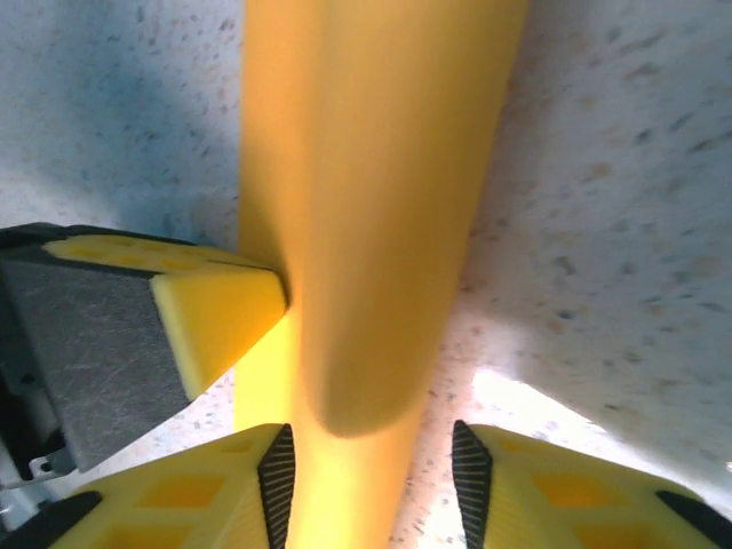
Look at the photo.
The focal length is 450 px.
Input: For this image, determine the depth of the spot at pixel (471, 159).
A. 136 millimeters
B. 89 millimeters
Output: B
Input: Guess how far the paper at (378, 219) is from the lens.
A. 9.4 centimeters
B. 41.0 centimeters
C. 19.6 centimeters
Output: A
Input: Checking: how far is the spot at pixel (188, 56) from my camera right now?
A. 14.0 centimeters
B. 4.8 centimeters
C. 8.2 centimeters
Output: A
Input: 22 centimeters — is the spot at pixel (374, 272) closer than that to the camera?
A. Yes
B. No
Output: A
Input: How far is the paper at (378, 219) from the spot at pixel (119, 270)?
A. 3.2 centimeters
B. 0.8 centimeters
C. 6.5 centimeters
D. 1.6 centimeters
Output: C
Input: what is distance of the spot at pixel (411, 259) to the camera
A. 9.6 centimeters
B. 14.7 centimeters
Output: A
